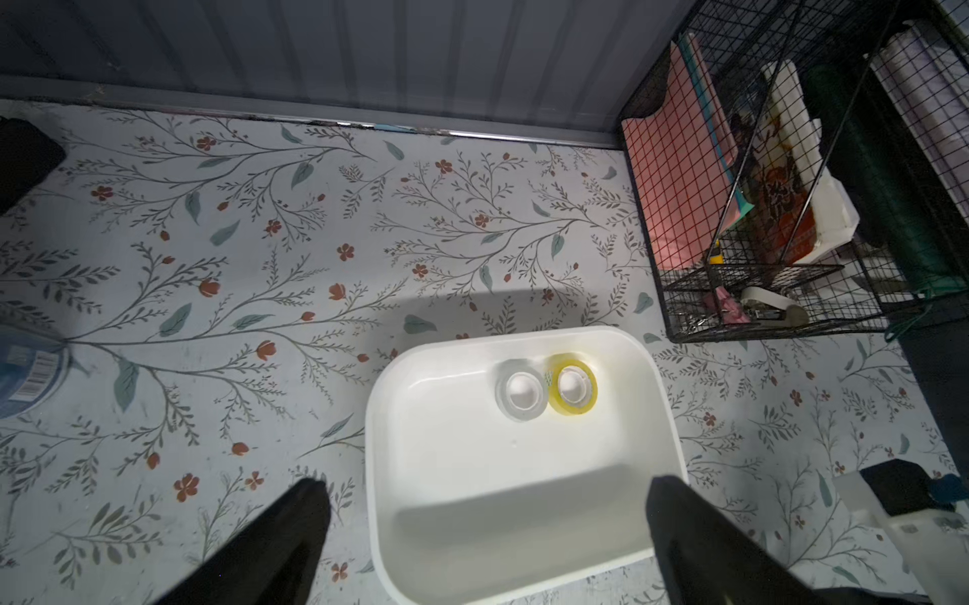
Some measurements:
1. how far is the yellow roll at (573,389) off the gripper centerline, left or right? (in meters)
0.087 m right
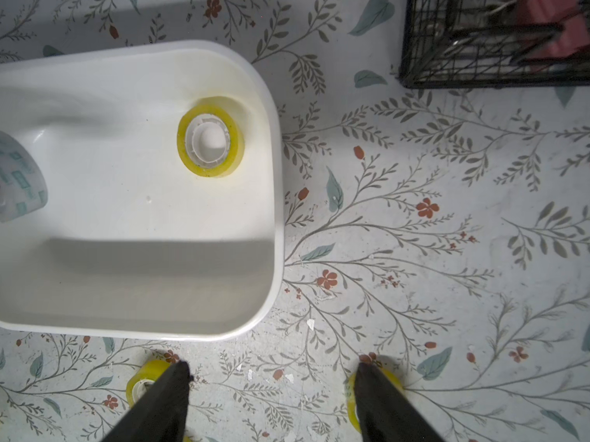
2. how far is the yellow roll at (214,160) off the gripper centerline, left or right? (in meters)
0.049 m left
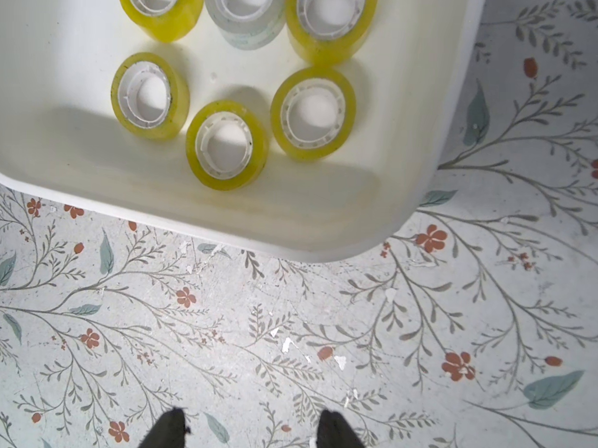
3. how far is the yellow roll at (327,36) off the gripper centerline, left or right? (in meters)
0.037 m right
